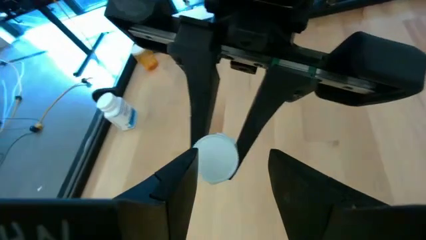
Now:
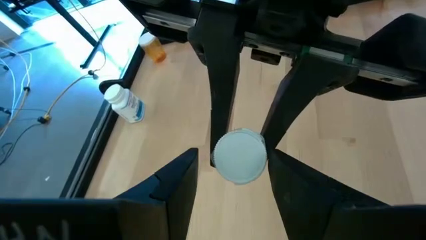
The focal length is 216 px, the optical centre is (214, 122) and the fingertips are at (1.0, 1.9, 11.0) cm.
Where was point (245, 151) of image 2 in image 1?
[218, 154]
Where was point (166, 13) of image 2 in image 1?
[149, 28]
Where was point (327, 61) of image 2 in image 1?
[291, 72]
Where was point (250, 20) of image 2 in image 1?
[223, 36]
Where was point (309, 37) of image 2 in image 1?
[277, 50]
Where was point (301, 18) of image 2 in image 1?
[266, 35]
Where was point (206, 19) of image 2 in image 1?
[184, 34]
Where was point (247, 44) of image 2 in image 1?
[224, 56]
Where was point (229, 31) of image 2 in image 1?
[205, 45]
